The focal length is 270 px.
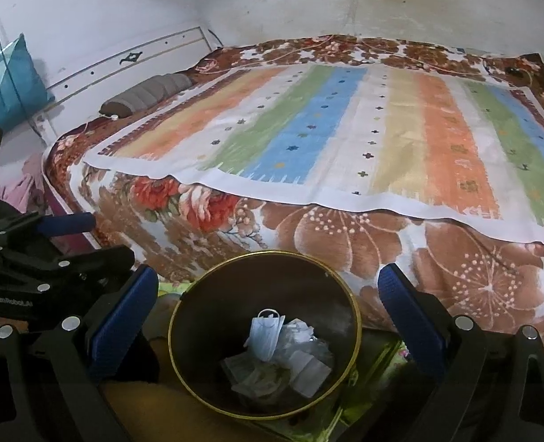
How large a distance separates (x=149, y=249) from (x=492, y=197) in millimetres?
763

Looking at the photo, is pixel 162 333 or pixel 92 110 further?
pixel 92 110

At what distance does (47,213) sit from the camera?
0.730 metres

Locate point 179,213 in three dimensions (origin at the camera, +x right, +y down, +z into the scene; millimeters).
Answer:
(-165, -11, 473)

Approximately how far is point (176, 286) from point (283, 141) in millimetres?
472

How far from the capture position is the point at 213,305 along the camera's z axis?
42.5cm

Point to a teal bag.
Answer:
(3, 83)

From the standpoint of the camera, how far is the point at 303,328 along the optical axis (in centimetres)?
49.9

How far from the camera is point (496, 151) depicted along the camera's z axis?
1.360ft

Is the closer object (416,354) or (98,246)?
(416,354)

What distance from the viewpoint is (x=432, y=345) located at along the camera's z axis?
0.075 metres

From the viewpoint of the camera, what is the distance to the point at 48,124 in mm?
784

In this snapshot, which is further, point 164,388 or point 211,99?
point 211,99

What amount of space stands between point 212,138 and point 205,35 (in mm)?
1304

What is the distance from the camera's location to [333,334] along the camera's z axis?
0.437 m

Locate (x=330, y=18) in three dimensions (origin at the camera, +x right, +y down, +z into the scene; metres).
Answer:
(0.313, -1.036, 1.115)

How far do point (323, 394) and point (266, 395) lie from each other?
0.531 feet

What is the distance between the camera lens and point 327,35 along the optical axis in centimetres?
119.0
